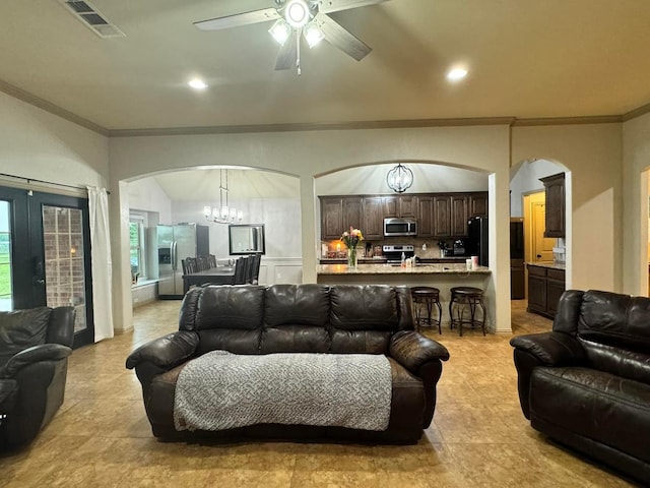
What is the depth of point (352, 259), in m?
5.32
